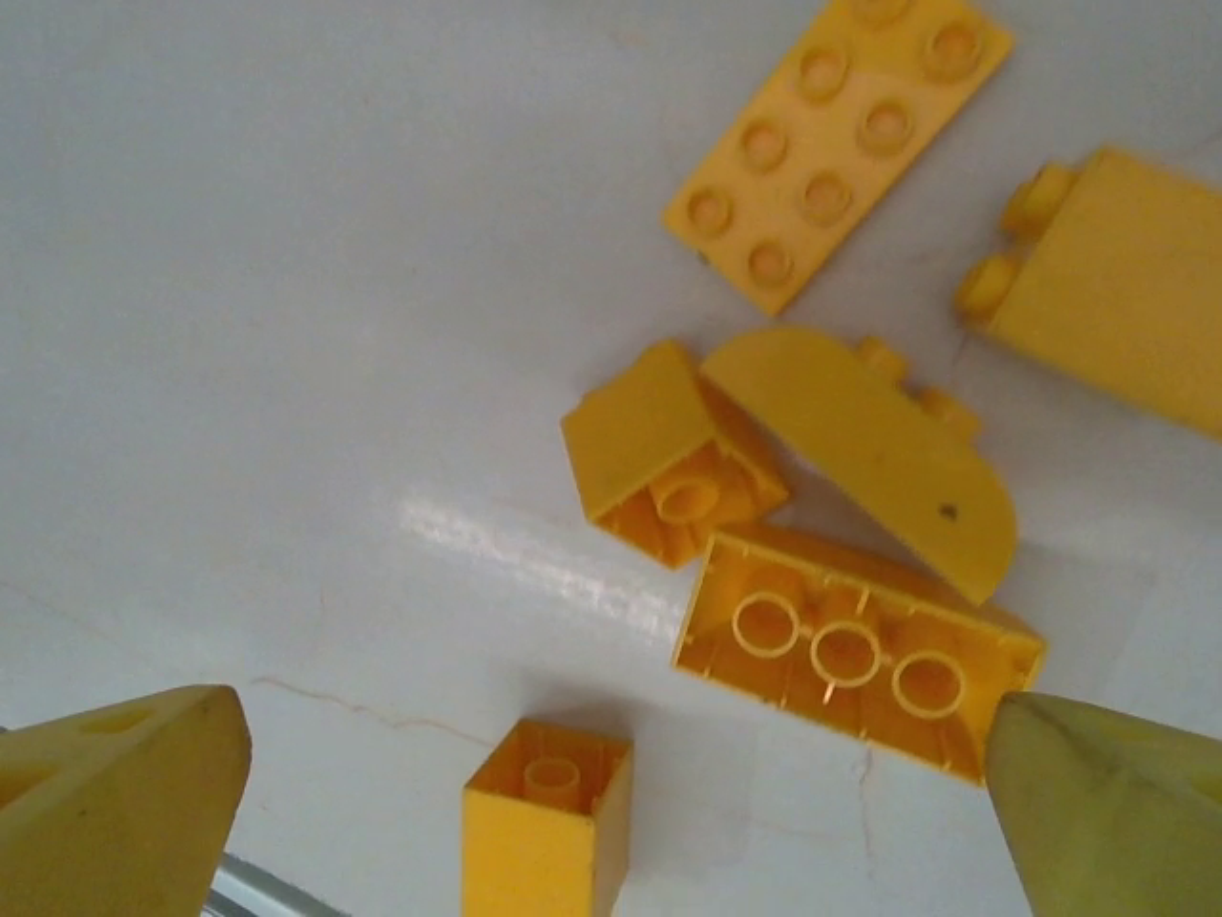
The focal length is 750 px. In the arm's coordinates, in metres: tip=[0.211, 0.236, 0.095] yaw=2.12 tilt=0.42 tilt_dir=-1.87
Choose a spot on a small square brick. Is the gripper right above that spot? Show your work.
Small square brick: pixel (548, 831)
Going straight down, the gripper lands at: (701, 583)
Gap right in the image ~ -0.031 m
Gap up in the image ~ -0.058 m
Image right, in the arm's axes = (cos(yaw), sin(yaw)) = (cos(2.12), sin(2.12)) = (-0.522, 0.853)
Image up, in the arm's axes = (-sin(yaw), cos(yaw)) = (-0.853, -0.522)
Move = gap right * image right + gap up * image up = -0.031 * (-0.522, 0.853) + (-0.058) * (-0.853, -0.522) = (0.066, 0.004) m
Goal = tip + move = (0.211, 0.236) + (0.066, 0.004) = (0.277, 0.240) m
Length of the move = sqrt(0.066**2 + 0.004**2) = 0.066 m
Lined up (within 0.02 m)? 0.066 >= 0.02, so no
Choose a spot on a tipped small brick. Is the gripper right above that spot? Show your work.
Tipped small brick: pixel (669, 457)
Going straight down, the gripper lands at: (701, 583)
Gap right in the image ~ -0.005 m
Gap up in the image ~ 0.026 m
Image right, in the arm's axes = (cos(yaw), sin(yaw)) = (cos(2.12), sin(2.12)) = (-0.522, 0.853)
Image up, in the arm's axes = (-sin(yaw), cos(yaw)) = (-0.853, -0.522)
Move = gap right * image right + gap up * image up = -0.005 * (-0.522, 0.853) + 0.026 * (-0.853, -0.522) = (-0.020, -0.018) m
Goal = tip + move = (0.211, 0.236) + (-0.020, -0.018) = (0.191, 0.218) m
Length of the move = sqrt((-0.020)**2 + (-0.018)**2) = 0.027 m
Lined up (within 0.02 m)? 0.027 >= 0.02, so no
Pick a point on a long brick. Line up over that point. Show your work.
Long brick: pixel (854, 660)
Going straight down, the gripper lands at: (701, 583)
Gap right in the image ~ 0.030 m
Gap up in the image ~ -0.014 m
Image right, in the arm's axes = (cos(yaw), sin(yaw)) = (cos(2.12), sin(2.12)) = (-0.522, 0.853)
Image up, in the arm's axes = (-sin(yaw), cos(yaw)) = (-0.853, -0.522)
Move = gap right * image right + gap up * image up = 0.030 * (-0.522, 0.853) + (-0.014) * (-0.853, -0.522) = (-0.004, 0.033) m
Goal = tip + move = (0.211, 0.236) + (-0.004, 0.033) = (0.207, 0.269) m
Length of the move = sqrt((-0.004)**2 + 0.033**2) = 0.033 m
Lined up already (within 0.02 m)? 0.033 >= 0.02, so no
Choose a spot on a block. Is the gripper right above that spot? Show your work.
Block: pixel (1127, 287)
Going straight down, the gripper lands at: (701, 583)
Gap right in the image ~ 0.066 m
Gap up in the image ~ 0.056 m
Image right, in the arm's axes = (cos(yaw), sin(yaw)) = (cos(2.12), sin(2.12)) = (-0.522, 0.853)
Image up, in the arm's axes = (-sin(yaw), cos(yaw)) = (-0.853, -0.522)
Move = gap right * image right + gap up * image up = 0.066 * (-0.522, 0.853) + 0.056 * (-0.853, -0.522) = (-0.082, 0.027) m
Goal = tip + move = (0.211, 0.236) + (-0.082, 0.027) = (0.129, 0.263) m
Length of the move = sqrt((-0.082)**2 + 0.027**2) = 0.086 m
Lined up (within 0.02 m)? 0.086 >= 0.02, so no
